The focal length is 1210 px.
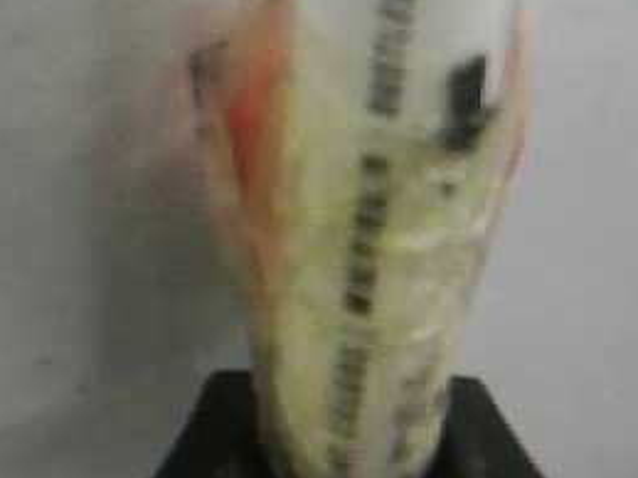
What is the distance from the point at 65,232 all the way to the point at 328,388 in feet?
0.095

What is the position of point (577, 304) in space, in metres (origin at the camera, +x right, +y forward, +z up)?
(0.029, 0.137, -0.007)

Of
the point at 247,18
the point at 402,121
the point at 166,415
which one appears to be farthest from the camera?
the point at 166,415

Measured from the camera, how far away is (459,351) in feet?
0.439

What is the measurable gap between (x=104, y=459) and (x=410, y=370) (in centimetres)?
4.8

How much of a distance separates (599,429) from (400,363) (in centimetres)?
7.9

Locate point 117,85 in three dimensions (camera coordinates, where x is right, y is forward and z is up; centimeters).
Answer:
(-1.6, 9.4, 1.2)

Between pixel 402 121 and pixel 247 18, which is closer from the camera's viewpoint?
pixel 402 121

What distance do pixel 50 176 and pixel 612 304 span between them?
0.070m

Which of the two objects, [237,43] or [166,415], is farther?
[166,415]

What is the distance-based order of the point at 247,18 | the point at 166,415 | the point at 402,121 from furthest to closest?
the point at 166,415 → the point at 247,18 → the point at 402,121

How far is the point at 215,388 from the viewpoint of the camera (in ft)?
0.362

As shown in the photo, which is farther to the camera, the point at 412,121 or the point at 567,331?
the point at 567,331

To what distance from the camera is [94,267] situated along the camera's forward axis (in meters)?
0.106

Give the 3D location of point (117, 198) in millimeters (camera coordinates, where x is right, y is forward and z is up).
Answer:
(-17, 102, 3)

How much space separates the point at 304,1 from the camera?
0.068 metres

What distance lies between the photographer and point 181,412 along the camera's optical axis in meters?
0.124

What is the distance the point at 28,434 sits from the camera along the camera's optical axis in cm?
11.7

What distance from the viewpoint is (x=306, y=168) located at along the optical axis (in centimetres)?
7.5

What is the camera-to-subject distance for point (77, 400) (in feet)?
0.383

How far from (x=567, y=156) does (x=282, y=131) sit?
0.163ft

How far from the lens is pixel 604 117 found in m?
0.118
